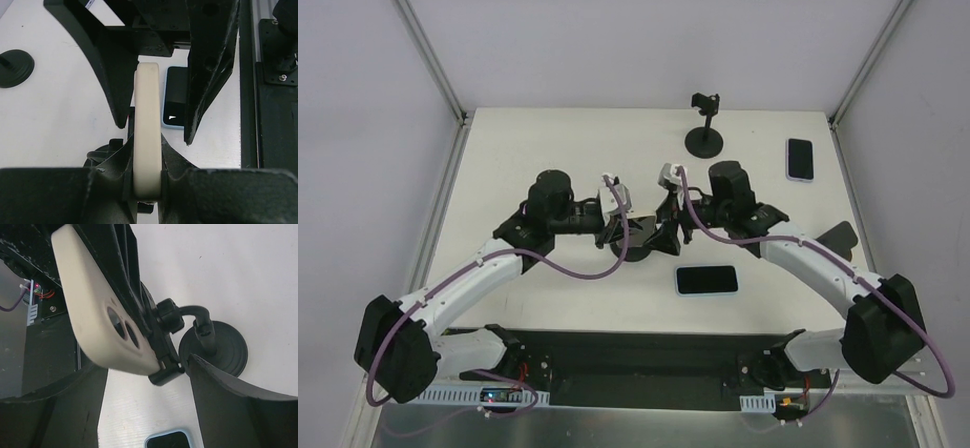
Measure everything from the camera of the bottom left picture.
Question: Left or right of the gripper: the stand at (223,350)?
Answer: right

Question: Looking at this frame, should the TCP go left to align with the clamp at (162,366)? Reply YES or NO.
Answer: NO

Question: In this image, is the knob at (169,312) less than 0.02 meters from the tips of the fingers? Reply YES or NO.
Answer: NO

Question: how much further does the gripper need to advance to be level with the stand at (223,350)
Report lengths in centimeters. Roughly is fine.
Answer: ~10 centimeters

